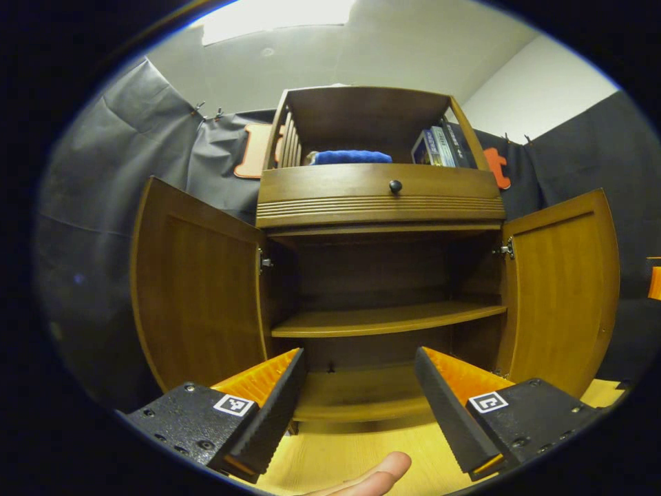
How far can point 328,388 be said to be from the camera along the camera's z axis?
552 millimetres

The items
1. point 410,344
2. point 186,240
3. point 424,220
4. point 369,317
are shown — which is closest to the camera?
point 186,240

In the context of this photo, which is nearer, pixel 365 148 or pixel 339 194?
pixel 339 194

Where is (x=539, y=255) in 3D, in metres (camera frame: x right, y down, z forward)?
(0.350, 0.014, 0.246)

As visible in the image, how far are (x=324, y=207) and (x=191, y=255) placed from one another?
235 millimetres

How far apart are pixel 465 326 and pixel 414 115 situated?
2.598ft

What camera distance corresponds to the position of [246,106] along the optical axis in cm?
80.6

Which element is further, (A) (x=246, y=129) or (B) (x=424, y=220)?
(A) (x=246, y=129)

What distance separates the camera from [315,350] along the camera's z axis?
0.688 meters

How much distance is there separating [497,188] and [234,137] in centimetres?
92.5

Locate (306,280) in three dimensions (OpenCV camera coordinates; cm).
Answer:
(-7.8, 11.7, 70.2)

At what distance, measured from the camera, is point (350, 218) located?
1.203ft

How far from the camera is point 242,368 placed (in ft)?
0.868

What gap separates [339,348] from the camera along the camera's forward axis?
0.680 m

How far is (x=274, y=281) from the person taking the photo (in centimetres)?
44.7

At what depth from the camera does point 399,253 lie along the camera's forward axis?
0.676 m

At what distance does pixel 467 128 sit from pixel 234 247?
0.628 metres

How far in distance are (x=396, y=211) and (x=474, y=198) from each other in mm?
177

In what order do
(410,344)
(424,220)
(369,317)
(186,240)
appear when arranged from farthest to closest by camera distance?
(410,344) → (369,317) → (424,220) → (186,240)

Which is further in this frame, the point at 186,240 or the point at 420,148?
the point at 420,148

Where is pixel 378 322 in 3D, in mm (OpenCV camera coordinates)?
(95, 174, 419)

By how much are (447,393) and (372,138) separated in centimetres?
84.9

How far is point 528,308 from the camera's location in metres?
0.266
